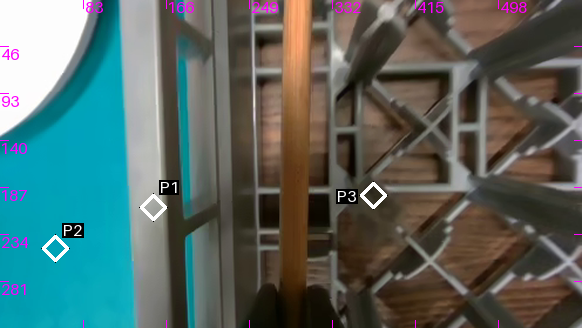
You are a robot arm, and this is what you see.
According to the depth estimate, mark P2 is 19.6 cm from the camera.
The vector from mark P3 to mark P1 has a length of 11.0 cm.
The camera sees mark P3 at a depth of 17.3 cm.
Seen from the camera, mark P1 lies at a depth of 8.7 cm.
